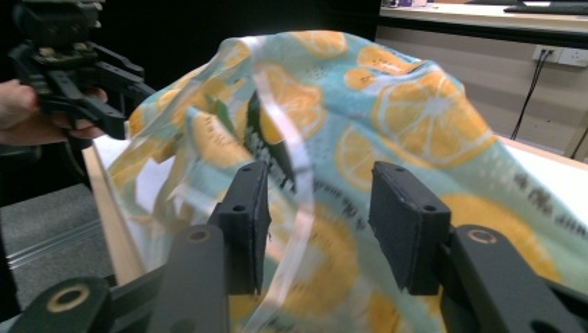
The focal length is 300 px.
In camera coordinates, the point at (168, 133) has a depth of 20.1 centimeters.
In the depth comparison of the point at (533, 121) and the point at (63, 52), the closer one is the point at (63, 52).
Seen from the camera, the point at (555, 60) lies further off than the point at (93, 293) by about 108.6 centimeters.
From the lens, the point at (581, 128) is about 118.2 centimeters away.
